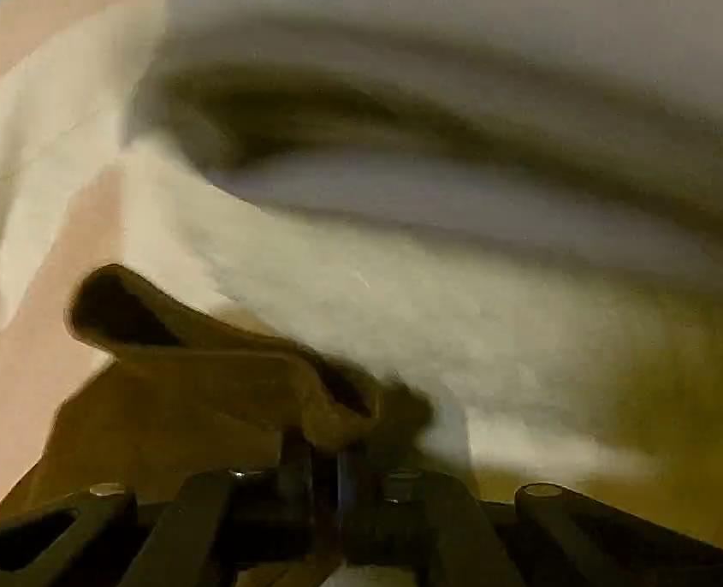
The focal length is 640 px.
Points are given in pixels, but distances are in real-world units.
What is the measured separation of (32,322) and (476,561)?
0.718 feet

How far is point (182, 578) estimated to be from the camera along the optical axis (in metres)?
0.066

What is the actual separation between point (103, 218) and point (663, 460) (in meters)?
0.214

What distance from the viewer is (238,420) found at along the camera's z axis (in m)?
0.151

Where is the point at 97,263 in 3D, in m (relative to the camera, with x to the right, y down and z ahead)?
(-0.100, -0.012, 0.230)

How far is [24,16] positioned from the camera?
314 millimetres

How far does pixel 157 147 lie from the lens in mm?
238

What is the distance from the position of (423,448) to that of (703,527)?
0.227ft

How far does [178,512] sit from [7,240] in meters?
0.225

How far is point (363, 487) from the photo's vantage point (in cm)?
10.4

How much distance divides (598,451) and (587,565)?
7.1cm

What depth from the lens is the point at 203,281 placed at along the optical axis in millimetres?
195

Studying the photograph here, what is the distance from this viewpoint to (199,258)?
0.655 feet

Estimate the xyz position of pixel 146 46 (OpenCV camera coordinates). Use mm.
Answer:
(-102, -120, 281)

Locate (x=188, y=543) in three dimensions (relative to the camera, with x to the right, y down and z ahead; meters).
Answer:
(-0.022, 0.032, 0.075)

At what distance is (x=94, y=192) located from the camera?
0.817 ft

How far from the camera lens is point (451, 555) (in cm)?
7.3
